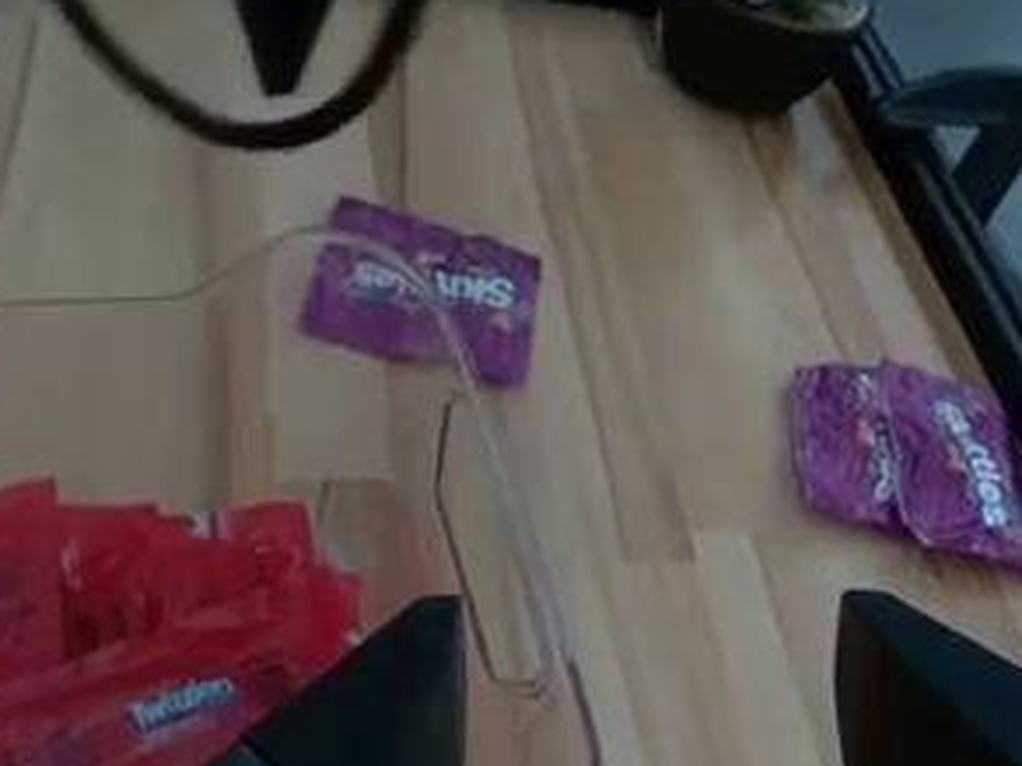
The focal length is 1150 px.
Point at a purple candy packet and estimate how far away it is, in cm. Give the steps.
Location: (838, 424)
Edges: (792, 449), (894, 443)
Span in the image = √((894 - 792)² + (449 - 443)²) = 102 px
Real span ≈ 3.9 cm
Distance from the camera = focal length · real span / span in the image = 1150 · 3.9 / 102 = 44.0 cm
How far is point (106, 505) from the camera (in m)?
0.34
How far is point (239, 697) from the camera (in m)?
0.28
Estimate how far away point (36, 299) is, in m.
0.38
